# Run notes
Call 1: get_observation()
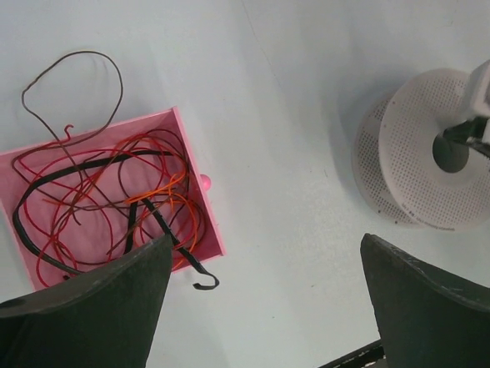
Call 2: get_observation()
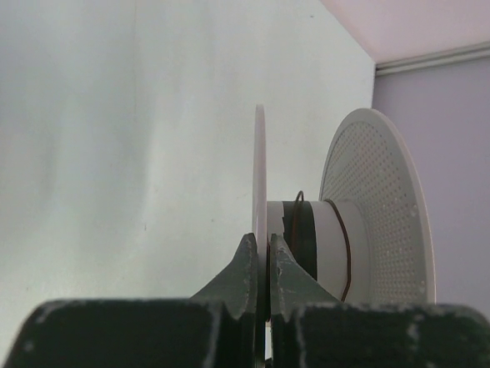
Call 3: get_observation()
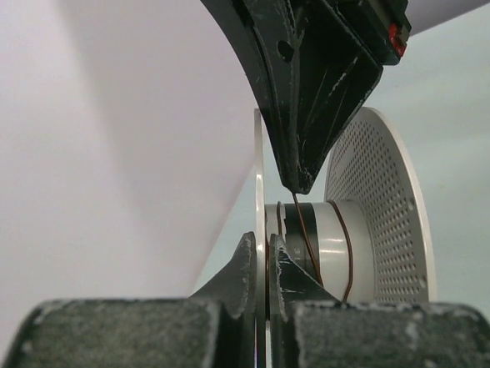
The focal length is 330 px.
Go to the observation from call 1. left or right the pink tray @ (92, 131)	left
